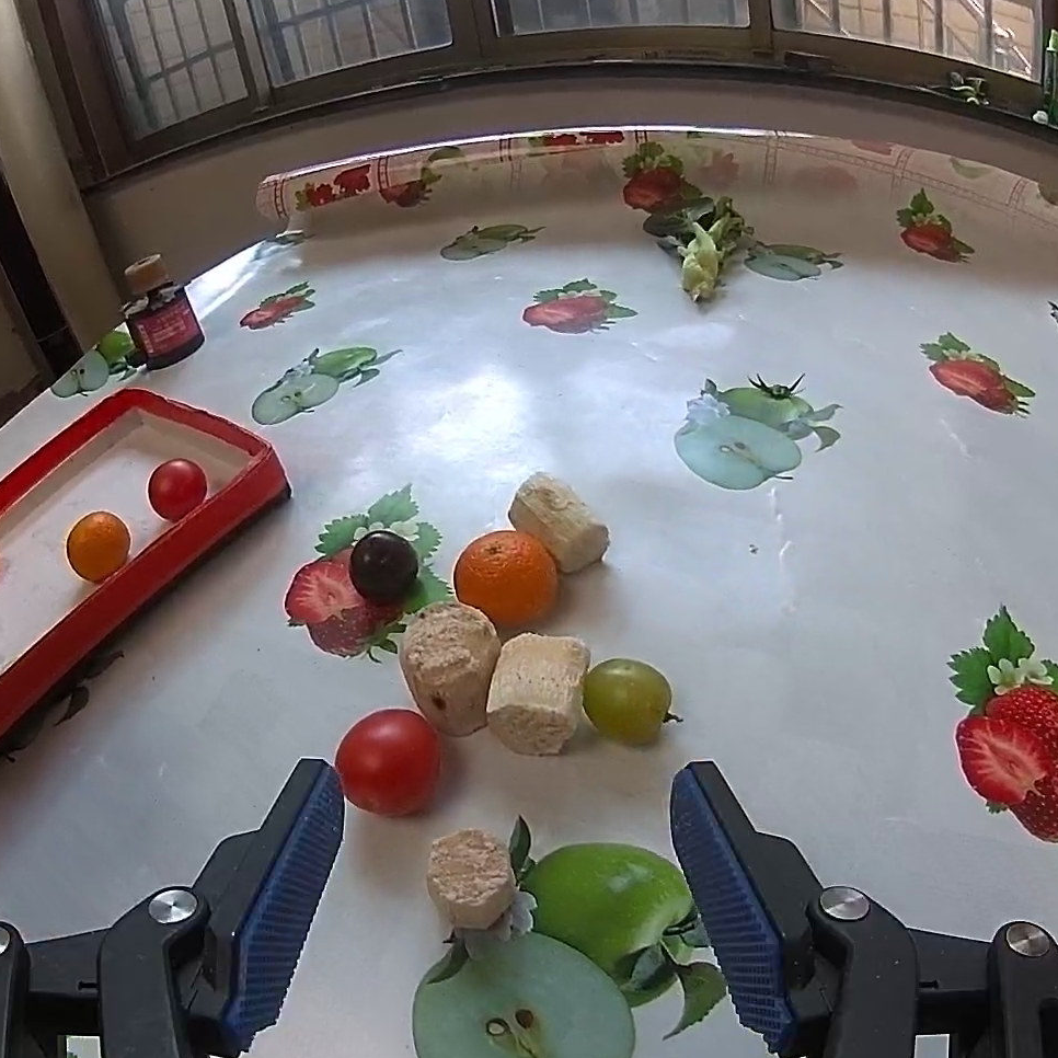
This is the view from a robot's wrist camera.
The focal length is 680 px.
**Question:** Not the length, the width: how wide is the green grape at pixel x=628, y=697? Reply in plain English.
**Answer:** It's about 2.8 centimetres across.

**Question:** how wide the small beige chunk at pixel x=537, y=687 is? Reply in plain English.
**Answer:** About 2.7 centimetres.

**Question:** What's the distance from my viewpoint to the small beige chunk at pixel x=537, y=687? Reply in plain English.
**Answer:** 19.7 centimetres from the camera.

